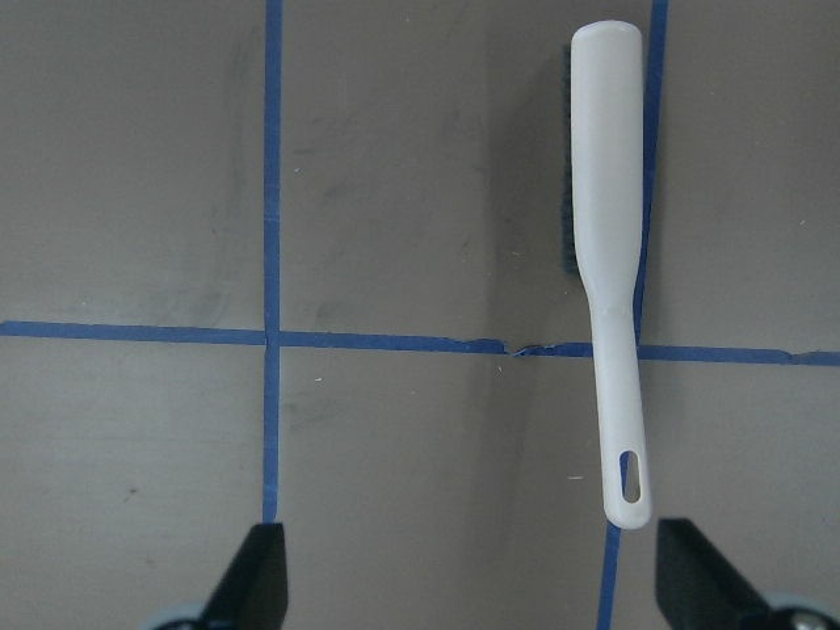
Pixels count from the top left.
What's the distance from my viewpoint to the white brush handle?
Answer:
Close to 12.8 in.
What's the sideways correction so the jaws line up with the white brush handle?
Answer:
3.4 in right, approximately.
how about the white brush handle, up or down from the tool axis in the gripper cam?
Answer:
Looks like up.
